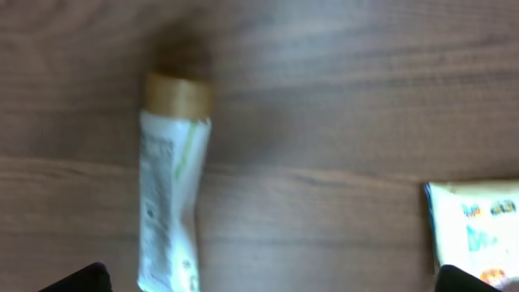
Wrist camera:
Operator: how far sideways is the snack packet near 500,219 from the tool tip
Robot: 214 mm to the right
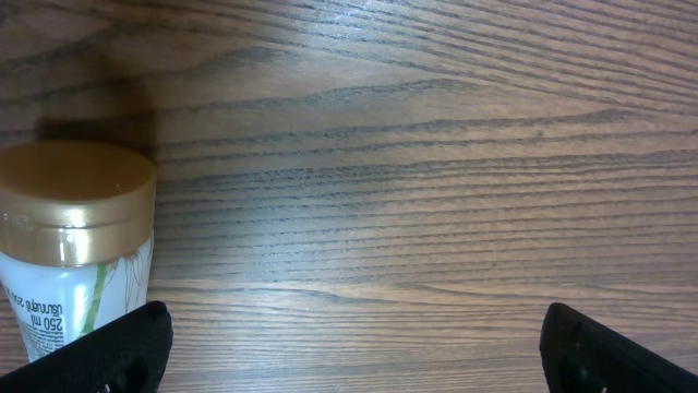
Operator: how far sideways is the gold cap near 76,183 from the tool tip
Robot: 89 mm to the left
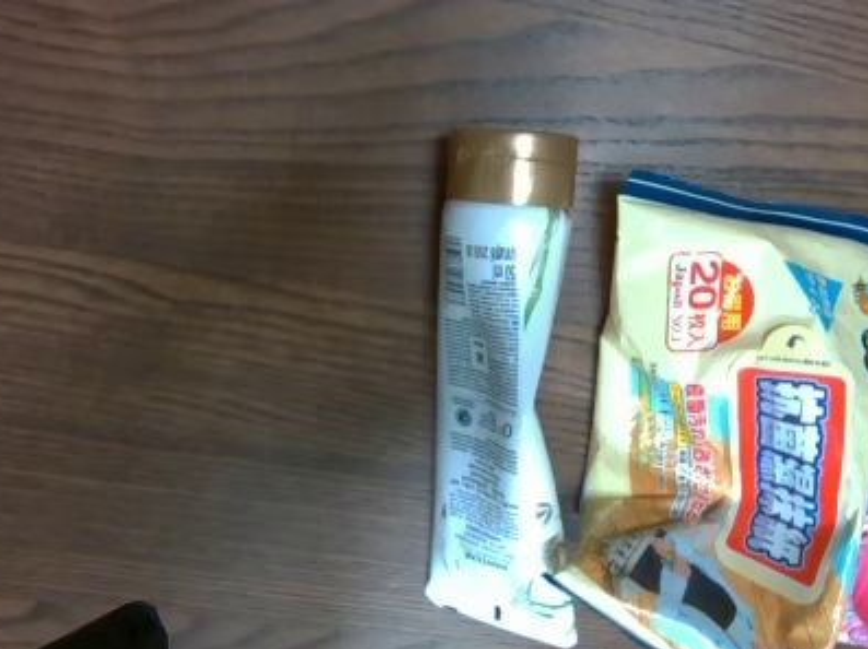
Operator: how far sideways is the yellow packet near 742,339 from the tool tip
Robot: 83 mm to the right
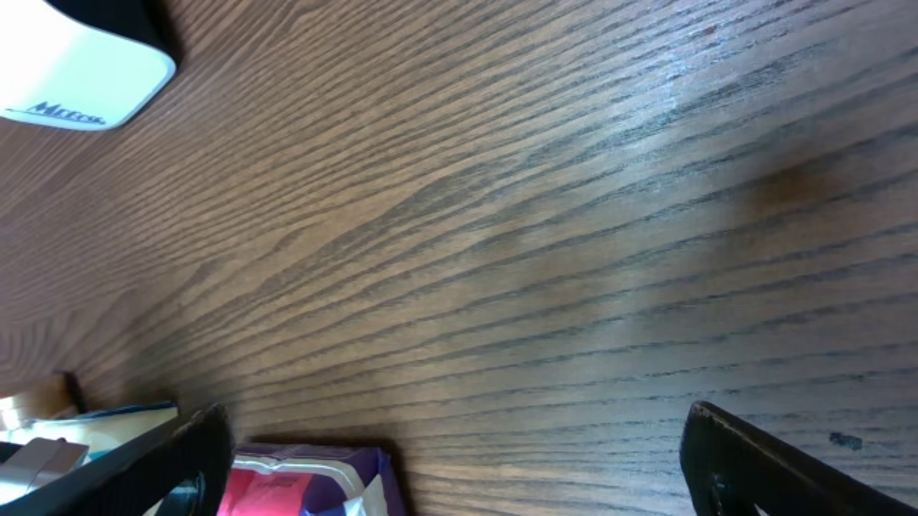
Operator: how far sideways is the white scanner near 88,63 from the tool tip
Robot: 165 mm to the left
